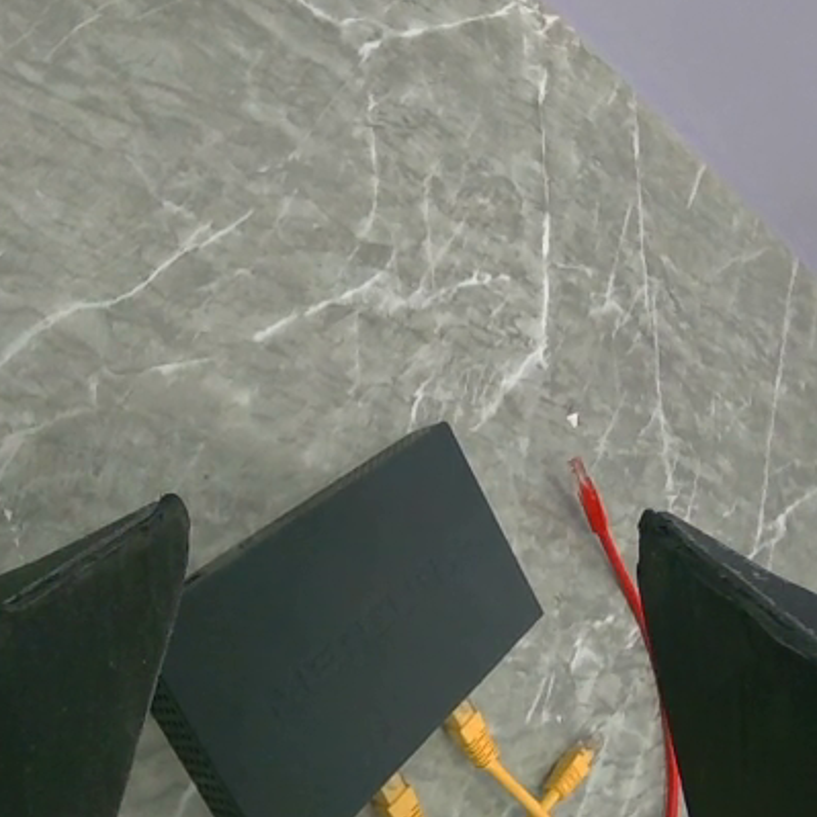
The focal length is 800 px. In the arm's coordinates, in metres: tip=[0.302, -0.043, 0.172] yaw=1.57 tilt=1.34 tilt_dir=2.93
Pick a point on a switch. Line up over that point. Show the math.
Switch: pixel (353, 641)
Going straight down, the gripper lands at: (101, 613)
Gap right in the image: about 0.083 m
Gap up in the image: about -0.003 m
Image right, in the arm's axes = (cos(yaw), sin(yaw)) = (cos(1.57), sin(1.57)) = (0.001, 1.000)
Image up, in the arm's axes = (-sin(yaw), cos(yaw)) = (-1.000, 0.001)
Move = gap right * image right + gap up * image up = 0.083 * (0.001, 1.000) + (-0.003) * (-1.000, 0.001) = (0.003, 0.083) m
Goal = tip + move = (0.302, -0.043) + (0.003, 0.083) = (0.305, 0.040) m
Distance to move = sqrt(0.003^2 + 0.083^2) = 0.083 m
Lined up to begin with (within 0.02 m)? 0.083 >= 0.02, so no
